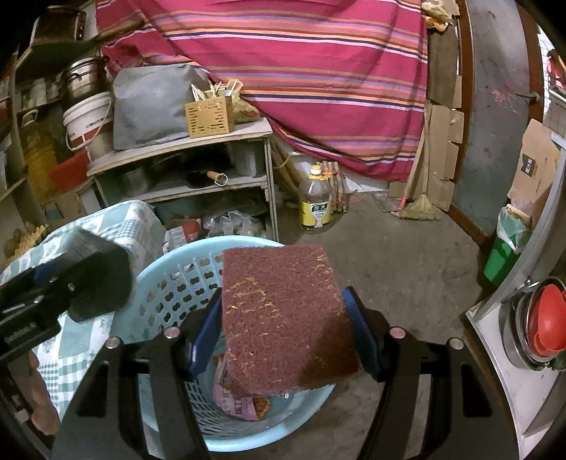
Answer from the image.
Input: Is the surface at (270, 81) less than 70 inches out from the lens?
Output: Yes
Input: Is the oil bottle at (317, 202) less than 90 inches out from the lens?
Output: Yes
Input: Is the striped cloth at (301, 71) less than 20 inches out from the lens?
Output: No
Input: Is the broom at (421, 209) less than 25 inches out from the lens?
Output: No
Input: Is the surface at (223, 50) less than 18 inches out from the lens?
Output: No
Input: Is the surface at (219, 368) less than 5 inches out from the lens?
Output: No
